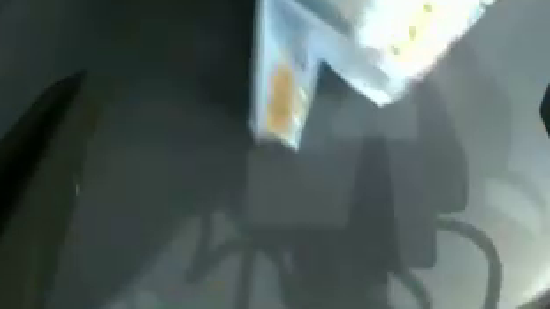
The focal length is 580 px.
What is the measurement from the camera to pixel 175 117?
28.5 centimetres

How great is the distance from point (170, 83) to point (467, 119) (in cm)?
14.2

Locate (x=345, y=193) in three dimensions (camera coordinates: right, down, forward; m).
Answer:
(0.031, 0.017, 0.255)

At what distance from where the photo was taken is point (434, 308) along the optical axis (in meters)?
0.24

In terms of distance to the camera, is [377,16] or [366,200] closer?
[377,16]

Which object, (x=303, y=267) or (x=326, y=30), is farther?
(x=303, y=267)

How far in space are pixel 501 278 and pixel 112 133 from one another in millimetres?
193

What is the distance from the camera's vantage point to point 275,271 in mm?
260

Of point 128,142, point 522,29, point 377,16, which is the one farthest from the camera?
point 128,142

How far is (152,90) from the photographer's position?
11.45 inches

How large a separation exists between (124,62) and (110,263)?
0.10m

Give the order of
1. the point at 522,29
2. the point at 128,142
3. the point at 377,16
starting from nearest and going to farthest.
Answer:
the point at 377,16 < the point at 522,29 < the point at 128,142

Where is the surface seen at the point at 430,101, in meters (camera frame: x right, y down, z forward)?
(0.067, -0.023, 0.247)

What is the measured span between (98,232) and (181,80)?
0.09 meters

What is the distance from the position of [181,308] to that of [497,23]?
0.19m

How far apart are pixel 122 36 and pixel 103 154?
0.204ft

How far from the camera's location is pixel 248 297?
263mm

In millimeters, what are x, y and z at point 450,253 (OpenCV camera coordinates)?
(71, 40, 239)

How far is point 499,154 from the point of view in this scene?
0.24 m

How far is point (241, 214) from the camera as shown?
26.8 centimetres

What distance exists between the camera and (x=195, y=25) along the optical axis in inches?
11.37

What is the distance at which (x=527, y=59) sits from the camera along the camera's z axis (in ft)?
0.78

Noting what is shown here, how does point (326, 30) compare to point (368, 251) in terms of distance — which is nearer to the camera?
point (326, 30)
